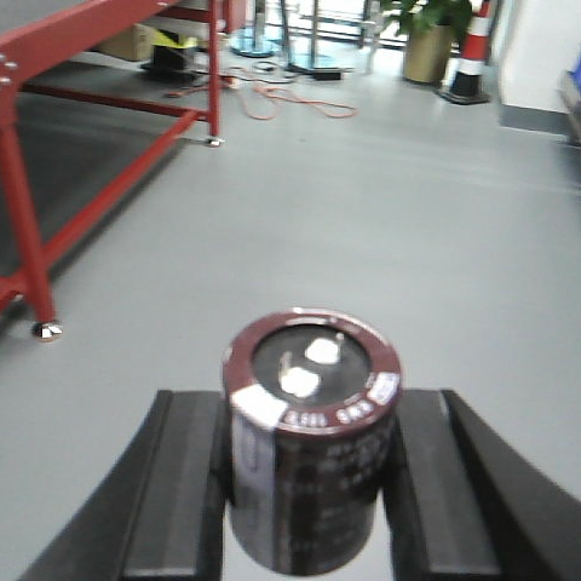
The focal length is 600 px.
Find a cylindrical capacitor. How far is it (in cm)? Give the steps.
Pixel: (311, 375)
Endpoints: (231, 441), (387, 441)
Apparent size = 387 - 231 = 156 px
Real size ≈ 2.9 cm
Distance = focal length × real size / apparent size = 600 × 2.9 / 156 = 11.2 cm
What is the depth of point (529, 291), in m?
1.93
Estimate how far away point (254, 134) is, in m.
2.74
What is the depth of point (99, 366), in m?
1.57
